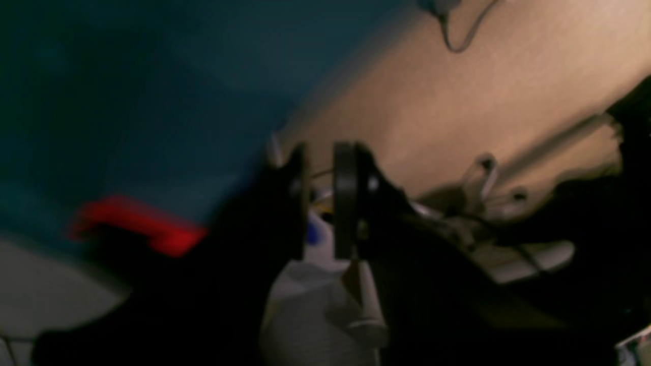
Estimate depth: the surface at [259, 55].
around 3.9in
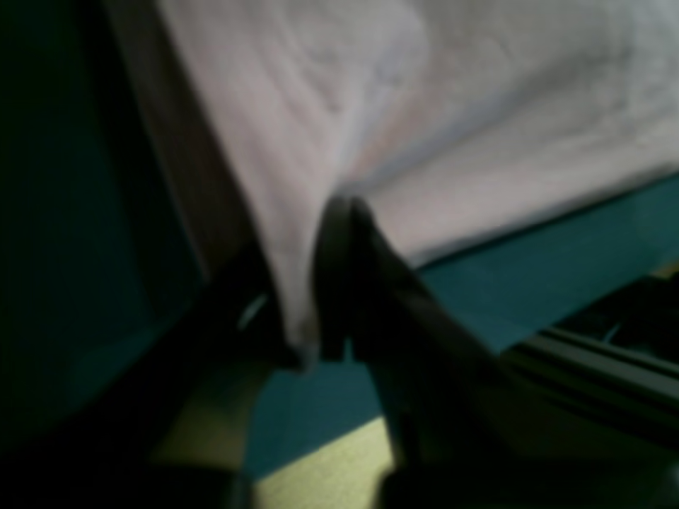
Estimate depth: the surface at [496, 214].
around 6.3in
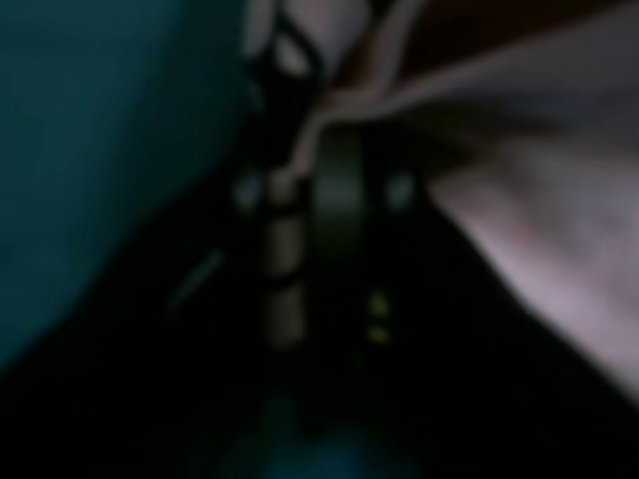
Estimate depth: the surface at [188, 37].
around 4.2in
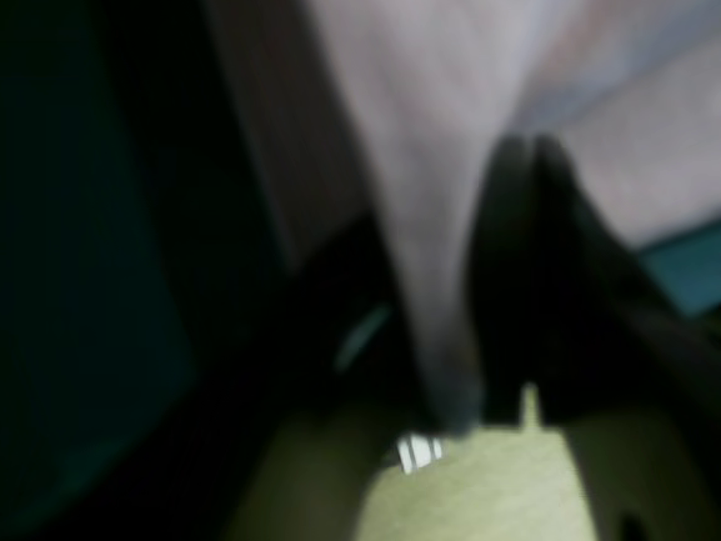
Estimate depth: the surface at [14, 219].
around 4.1in
